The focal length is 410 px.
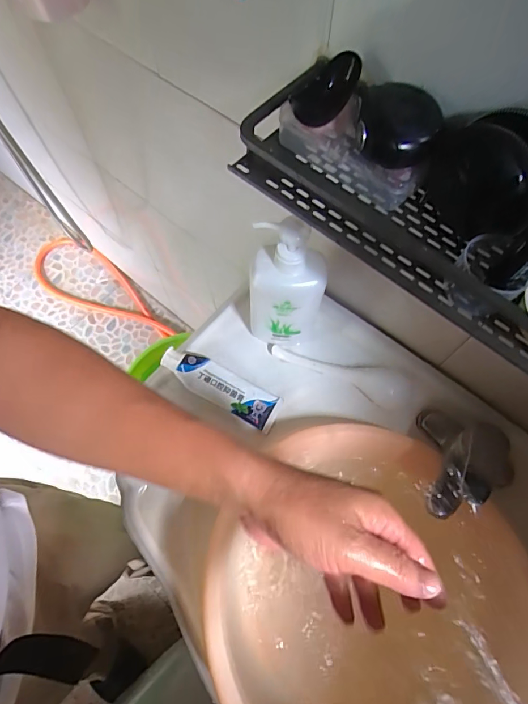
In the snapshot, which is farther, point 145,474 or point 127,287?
point 127,287

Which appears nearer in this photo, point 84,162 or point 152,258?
point 84,162

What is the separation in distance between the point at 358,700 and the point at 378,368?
385mm

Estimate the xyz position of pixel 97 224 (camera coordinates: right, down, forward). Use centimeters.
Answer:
(-53.4, -41.0, 130.7)

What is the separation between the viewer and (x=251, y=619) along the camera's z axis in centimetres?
48.7

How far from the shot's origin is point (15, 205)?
1.764 metres

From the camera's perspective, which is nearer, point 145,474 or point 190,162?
point 145,474

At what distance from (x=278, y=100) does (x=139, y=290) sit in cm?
127.3

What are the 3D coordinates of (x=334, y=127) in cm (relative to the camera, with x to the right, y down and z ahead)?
(5.7, -18.3, 33.2)

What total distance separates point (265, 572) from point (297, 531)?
0.328 meters

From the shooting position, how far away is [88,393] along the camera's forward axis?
0.276 m

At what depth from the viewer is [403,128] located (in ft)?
0.959

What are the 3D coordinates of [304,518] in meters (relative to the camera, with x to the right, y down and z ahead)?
(0.023, 0.096, 0.235)

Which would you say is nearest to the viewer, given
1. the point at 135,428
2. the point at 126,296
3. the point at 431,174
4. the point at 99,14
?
the point at 135,428

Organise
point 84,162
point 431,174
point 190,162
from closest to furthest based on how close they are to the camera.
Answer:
1. point 431,174
2. point 190,162
3. point 84,162

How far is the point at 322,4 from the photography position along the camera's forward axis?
372 millimetres

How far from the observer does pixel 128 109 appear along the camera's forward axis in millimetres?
663

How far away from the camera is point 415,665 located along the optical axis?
0.442m

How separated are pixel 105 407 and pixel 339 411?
1.235 feet

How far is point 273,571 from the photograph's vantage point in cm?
51.3

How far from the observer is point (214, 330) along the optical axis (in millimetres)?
612

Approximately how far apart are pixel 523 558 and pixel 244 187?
667mm

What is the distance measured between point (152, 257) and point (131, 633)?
1.011 meters
